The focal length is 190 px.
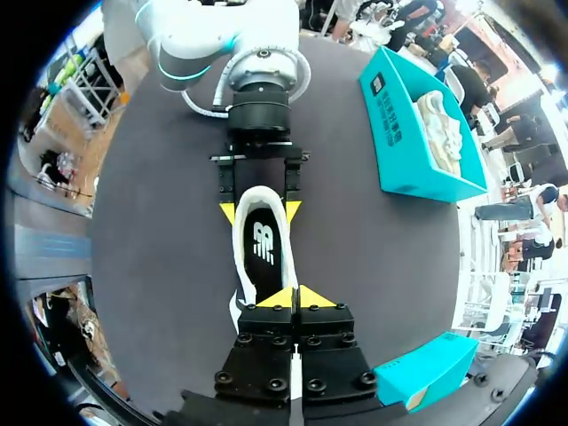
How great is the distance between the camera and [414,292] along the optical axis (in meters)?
0.348

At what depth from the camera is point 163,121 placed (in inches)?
11.25

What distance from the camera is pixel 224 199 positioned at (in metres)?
0.234

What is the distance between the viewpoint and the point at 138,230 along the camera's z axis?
0.251 metres

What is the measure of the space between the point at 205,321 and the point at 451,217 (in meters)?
0.656

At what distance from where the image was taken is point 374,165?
1.211 ft

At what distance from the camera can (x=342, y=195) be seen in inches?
13.42

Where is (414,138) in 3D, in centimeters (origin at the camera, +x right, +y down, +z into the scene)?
(20.4, -13.9, 25.4)

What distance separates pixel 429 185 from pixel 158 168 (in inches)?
20.71

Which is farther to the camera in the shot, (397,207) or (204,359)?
(397,207)

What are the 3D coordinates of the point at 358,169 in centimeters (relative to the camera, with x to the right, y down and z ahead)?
(12.7, -10.1, 35.8)

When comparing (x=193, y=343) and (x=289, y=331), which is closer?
(x=289, y=331)

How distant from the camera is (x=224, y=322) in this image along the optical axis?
0.866 ft

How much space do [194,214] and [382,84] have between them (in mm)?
478

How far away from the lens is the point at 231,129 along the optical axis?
0.578 ft

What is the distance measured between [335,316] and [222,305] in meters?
0.256

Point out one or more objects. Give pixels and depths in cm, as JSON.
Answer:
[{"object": "black insole", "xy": [262, 257], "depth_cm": 25.4}]

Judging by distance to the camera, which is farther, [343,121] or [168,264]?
[343,121]
